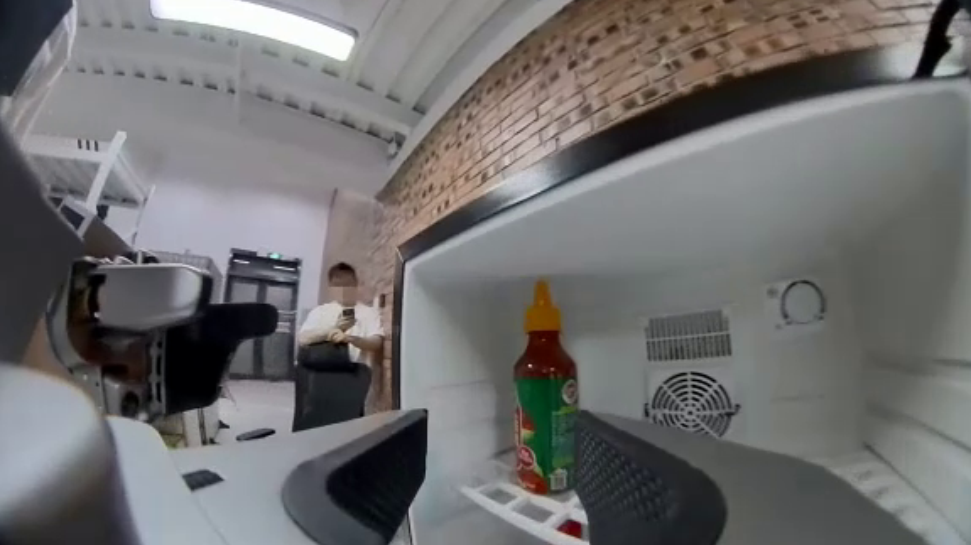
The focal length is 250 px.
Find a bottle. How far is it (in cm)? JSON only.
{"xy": [546, 382], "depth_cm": 19.0}
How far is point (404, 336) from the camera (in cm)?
21.1
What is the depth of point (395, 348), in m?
0.218
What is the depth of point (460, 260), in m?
0.194
